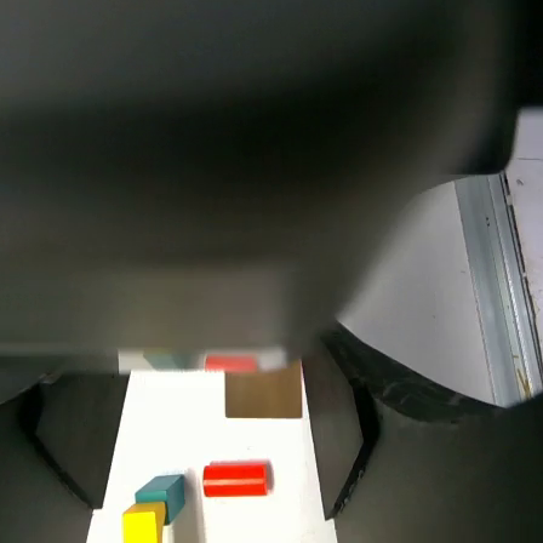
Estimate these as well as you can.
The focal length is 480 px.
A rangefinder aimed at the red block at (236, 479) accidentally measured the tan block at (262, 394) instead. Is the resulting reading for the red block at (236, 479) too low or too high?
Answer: Too low.
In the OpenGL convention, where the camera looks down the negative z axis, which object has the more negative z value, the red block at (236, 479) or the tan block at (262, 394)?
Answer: The red block.
